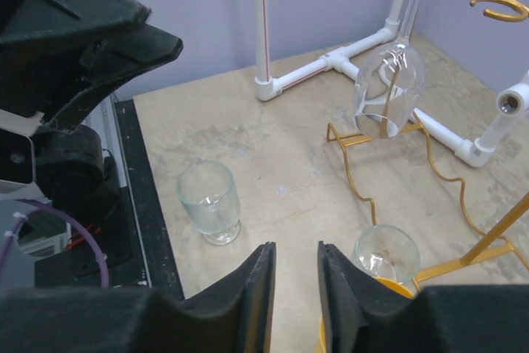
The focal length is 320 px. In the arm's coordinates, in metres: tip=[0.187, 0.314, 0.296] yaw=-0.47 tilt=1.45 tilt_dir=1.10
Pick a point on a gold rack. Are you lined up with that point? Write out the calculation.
Gold rack: pixel (435, 271)
Going straight down, the gripper lands at: (295, 344)
Offset right in the image ≈ 0.171 m
Offset up in the image ≈ 0.074 m
Image right, in the arm's axes = (cos(yaw), sin(yaw)) = (cos(-0.47), sin(-0.47)) = (0.892, -0.453)
Image up, in the arm's axes = (-sin(yaw), cos(yaw)) = (0.453, 0.892)
Move = offset right · image right + offset up · image up = 0.171 · (0.892, -0.453) + 0.074 · (0.453, 0.892) = (0.186, -0.011) m
Target = tip + move = (0.187, 0.314) + (0.186, -0.011) = (0.373, 0.303) m
Distance to move = √(0.186² + (-0.011)²) = 0.186 m
Lined up (within 0.02 m)? 0.186 ≥ 0.02, so no
